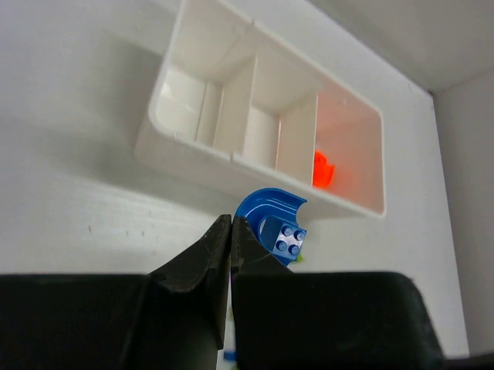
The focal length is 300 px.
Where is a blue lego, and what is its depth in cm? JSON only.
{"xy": [270, 208], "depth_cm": 16.2}
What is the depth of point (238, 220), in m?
0.134
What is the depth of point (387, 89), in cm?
59.8
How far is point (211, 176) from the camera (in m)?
0.268
